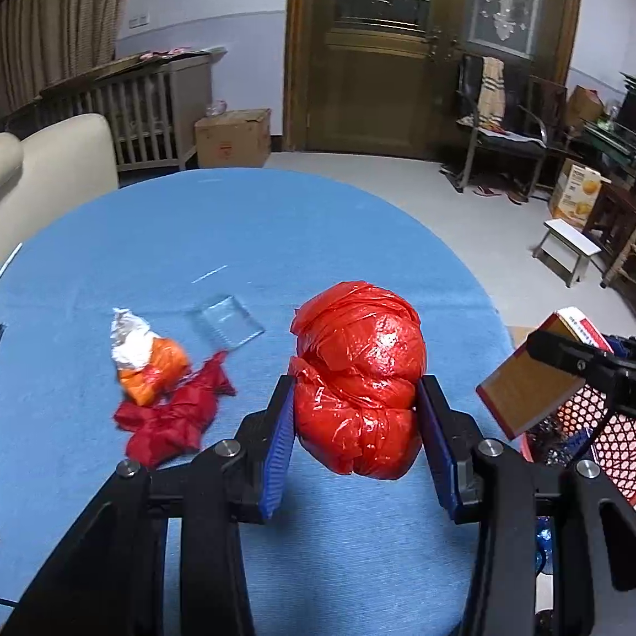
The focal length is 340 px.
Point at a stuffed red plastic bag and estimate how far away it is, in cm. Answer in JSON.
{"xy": [361, 377], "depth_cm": 11.1}
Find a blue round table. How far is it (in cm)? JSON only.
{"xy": [245, 228], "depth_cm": 49.1}
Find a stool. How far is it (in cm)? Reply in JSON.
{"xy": [575, 245], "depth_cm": 139.5}
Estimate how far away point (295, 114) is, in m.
2.264
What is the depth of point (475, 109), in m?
1.813
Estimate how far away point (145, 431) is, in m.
0.215
